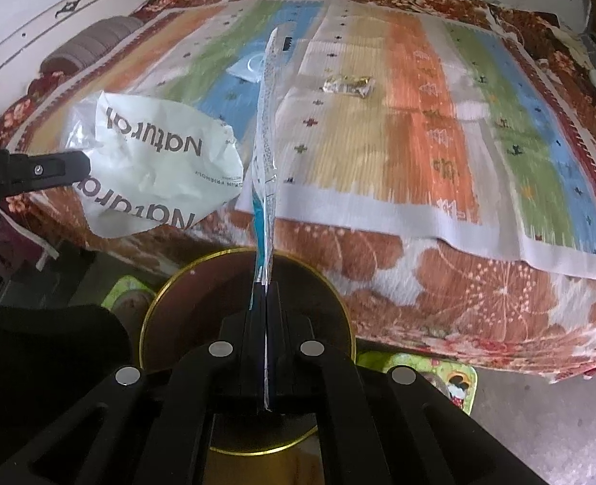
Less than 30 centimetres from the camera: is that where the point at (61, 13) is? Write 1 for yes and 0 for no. 0
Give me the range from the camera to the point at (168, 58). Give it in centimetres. 55.5 centimetres
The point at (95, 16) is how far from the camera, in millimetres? 748 millimetres
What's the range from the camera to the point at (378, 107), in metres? 0.412 metres
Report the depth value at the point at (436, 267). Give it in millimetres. 302 millimetres
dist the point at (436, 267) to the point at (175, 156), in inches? 11.0 inches
